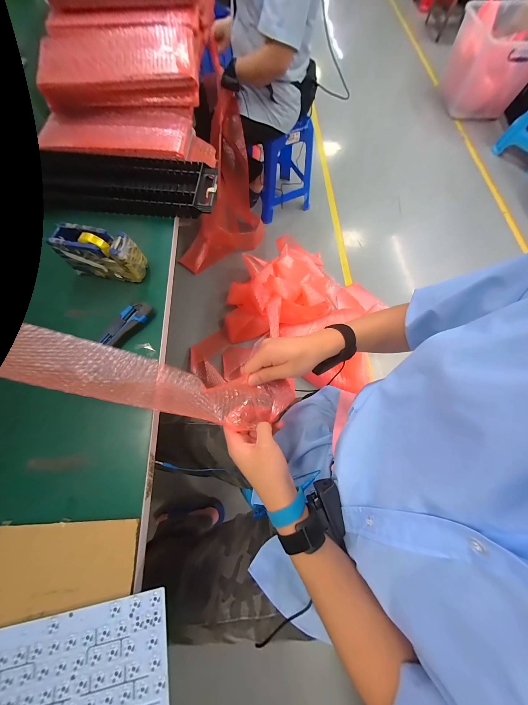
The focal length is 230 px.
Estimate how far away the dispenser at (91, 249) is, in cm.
41.5
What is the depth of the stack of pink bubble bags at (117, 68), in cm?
55.9
